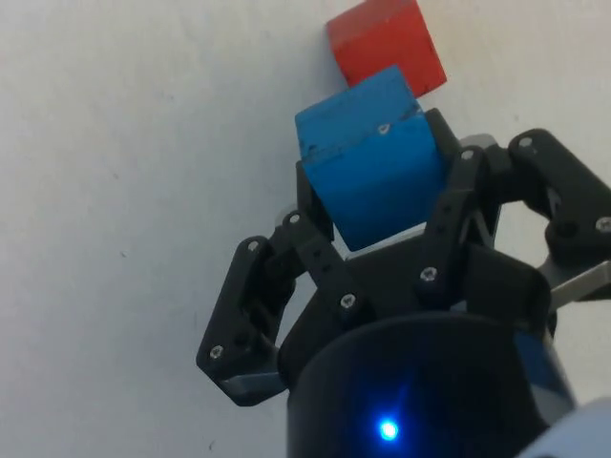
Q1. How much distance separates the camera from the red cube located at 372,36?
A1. roughly 305 mm

